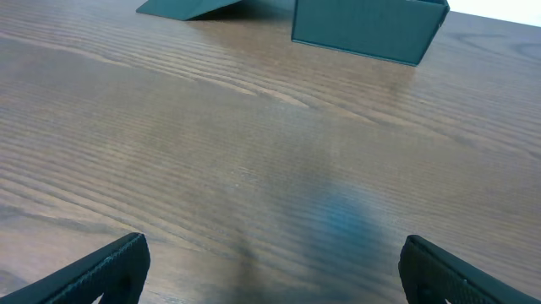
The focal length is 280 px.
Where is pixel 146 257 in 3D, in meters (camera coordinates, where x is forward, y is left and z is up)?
(0.097, 0.045, -0.038)

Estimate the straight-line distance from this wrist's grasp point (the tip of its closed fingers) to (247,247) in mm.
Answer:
122

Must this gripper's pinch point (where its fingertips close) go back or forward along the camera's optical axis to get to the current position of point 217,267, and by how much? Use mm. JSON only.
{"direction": "forward", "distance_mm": 104}

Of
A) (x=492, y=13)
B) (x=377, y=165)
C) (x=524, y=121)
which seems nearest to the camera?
(x=377, y=165)

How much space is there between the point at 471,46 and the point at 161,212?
0.495 metres

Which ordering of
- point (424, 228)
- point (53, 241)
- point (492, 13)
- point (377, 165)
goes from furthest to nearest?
1. point (492, 13)
2. point (377, 165)
3. point (424, 228)
4. point (53, 241)

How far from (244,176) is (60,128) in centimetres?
18.9

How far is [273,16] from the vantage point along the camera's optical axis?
1.420ft

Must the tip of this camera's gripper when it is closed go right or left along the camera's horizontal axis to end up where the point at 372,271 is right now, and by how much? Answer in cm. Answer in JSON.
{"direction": "right", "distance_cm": 7.6}

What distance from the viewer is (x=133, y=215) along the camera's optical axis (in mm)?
218

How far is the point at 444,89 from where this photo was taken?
1.149 ft

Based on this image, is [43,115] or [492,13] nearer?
[43,115]

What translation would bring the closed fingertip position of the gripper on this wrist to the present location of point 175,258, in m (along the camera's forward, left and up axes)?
(0.105, 0.071, -0.044)

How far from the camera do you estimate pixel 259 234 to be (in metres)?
0.217

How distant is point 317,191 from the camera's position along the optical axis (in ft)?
0.801

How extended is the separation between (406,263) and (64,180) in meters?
0.265

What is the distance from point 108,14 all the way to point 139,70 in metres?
0.154

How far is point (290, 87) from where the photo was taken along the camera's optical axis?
12.93 inches

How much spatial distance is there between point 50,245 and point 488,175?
0.386 metres

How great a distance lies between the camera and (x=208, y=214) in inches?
8.80

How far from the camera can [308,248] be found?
0.696 feet

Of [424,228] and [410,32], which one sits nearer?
[424,228]

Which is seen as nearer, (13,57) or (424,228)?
(424,228)

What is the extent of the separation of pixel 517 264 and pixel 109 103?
1.322 ft

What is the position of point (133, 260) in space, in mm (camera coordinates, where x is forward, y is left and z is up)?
(87, 45, -35)

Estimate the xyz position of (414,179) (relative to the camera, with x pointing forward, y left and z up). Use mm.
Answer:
(260, -135, -26)

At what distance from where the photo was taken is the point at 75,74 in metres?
0.316
